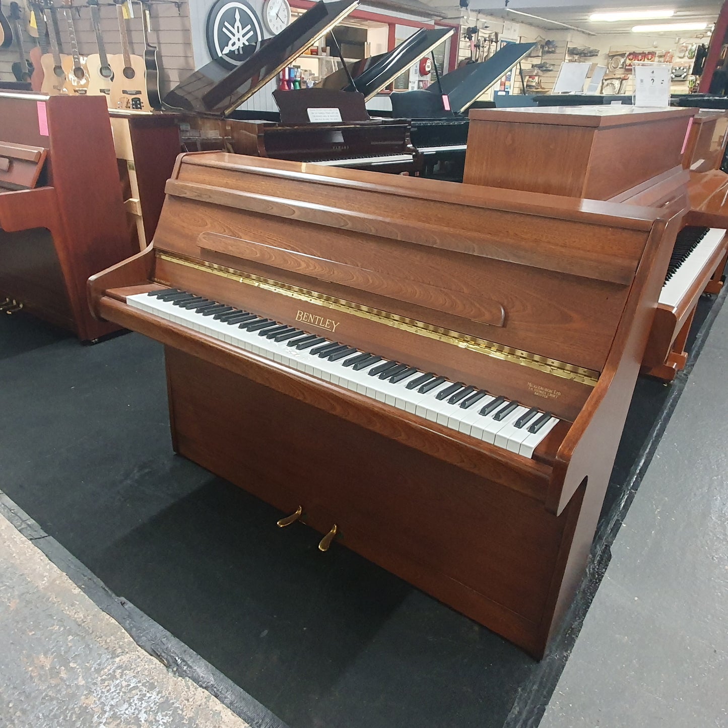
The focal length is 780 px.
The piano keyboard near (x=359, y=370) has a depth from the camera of 197.0 cm.
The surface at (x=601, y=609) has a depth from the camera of 229.7 cm.
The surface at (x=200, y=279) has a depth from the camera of 244.8 cm.
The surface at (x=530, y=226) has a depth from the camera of 188.4 cm.
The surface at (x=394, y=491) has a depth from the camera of 226.2 cm.
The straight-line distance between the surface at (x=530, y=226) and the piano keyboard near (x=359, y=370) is 54.5 cm.
